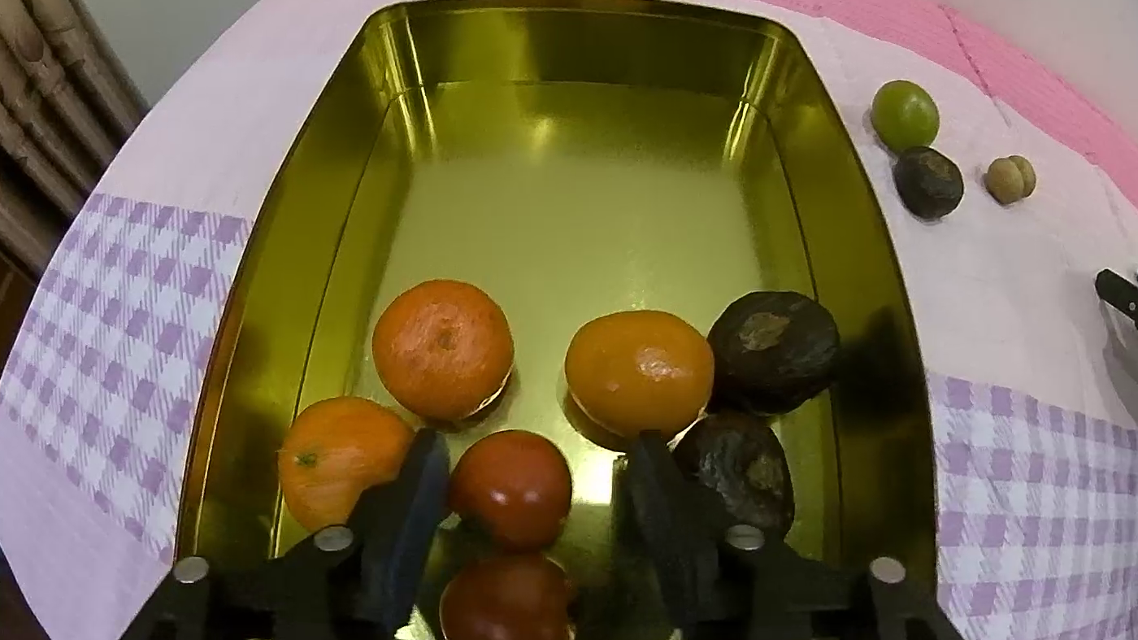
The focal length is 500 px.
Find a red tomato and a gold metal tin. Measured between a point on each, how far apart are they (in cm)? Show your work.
Red tomato: pixel (510, 487), depth ≈ 11.2 cm
Gold metal tin: pixel (853, 217), depth ≈ 13.2 cm
Offset across the image ≈ 12.6 cm
Depth offset = 13.2 - 11.2 = 2.0 cm
Straight-line distance = √(offset across the image² + depth offset²) = √(12.6² + 2.0²) = 12.8 cm
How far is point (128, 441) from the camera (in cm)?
14.3
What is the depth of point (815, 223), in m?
0.160
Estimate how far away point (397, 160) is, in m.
0.192
